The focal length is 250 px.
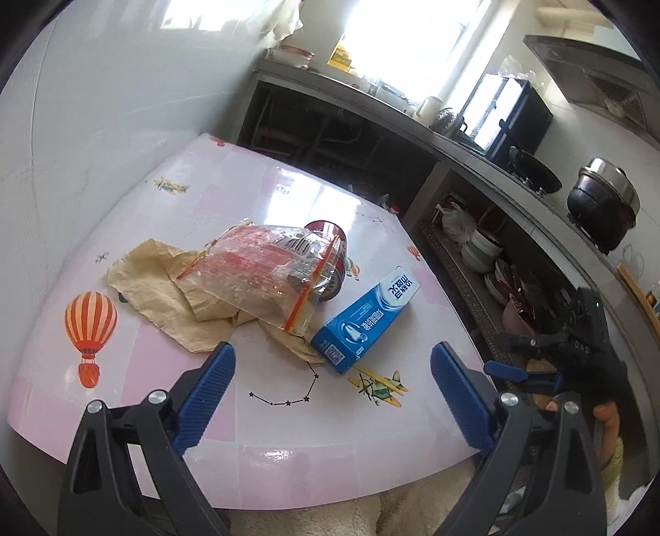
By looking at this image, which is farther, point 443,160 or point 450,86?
point 450,86

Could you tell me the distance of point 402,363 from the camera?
0.277 metres

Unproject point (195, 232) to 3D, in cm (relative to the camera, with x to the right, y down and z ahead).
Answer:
(-17.1, -5.7, 28.8)

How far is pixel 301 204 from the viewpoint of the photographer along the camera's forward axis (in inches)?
18.31

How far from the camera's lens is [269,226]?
0.280 metres

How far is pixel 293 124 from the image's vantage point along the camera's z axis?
133.6 cm

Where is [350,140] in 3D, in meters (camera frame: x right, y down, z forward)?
(0.120, -0.810, 1.343)

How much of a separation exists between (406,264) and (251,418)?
1.279ft

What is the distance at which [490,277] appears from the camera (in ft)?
2.835

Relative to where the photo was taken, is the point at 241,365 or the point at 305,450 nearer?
the point at 305,450

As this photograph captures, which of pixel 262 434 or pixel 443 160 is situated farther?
pixel 443 160

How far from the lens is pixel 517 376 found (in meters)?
0.233

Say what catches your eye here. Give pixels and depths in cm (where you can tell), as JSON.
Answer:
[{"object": "kitchen counter", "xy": [486, 169], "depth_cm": 72.7}, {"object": "blue toothpaste box", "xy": [365, 322], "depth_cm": 25.3}, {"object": "clear zip bag", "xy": [264, 272]}, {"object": "pink table", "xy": [264, 194], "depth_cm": 43.6}, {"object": "red can", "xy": [340, 264], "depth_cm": 26.9}, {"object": "white wall", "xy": [103, 103]}]

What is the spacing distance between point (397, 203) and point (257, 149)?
95.4 cm

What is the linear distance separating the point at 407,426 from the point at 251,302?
0.195 m

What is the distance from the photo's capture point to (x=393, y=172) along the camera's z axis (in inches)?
58.54

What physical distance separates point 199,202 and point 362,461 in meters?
0.389

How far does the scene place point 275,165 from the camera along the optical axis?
56.6 cm
